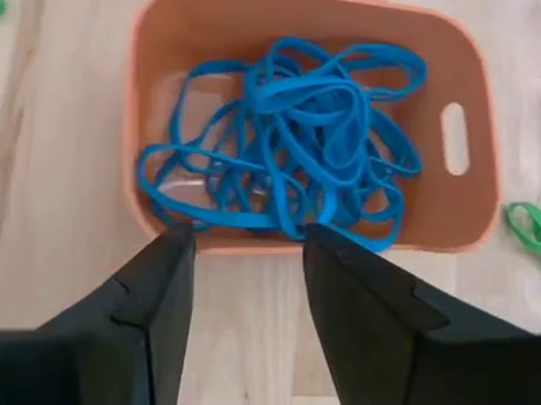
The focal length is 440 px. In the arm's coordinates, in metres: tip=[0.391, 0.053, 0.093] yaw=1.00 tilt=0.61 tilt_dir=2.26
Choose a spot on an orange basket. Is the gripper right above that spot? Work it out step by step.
Orange basket: pixel (211, 20)
Where the gripper would land: (207, 246)
Gap right in the image ≈ 0.001 m
Gap up in the image ≈ 0.093 m
Image right, in the arm's axes = (cos(yaw), sin(yaw)) = (cos(1.00), sin(1.00)) = (0.540, 0.841)
Image up, in the arm's axes = (-sin(yaw), cos(yaw)) = (-0.841, 0.540)
Move = gap right · image right + gap up · image up = 0.001 · (0.540, 0.841) + 0.093 · (-0.841, 0.540) = (-0.078, 0.051) m
Target = tip + move = (0.391, 0.053) + (-0.078, 0.051) = (0.313, 0.104) m
Length of the move = √((-0.078)² + 0.051²) = 0.093 m
Lined up (within 0.02 m)? 0.093 ≥ 0.02, so no
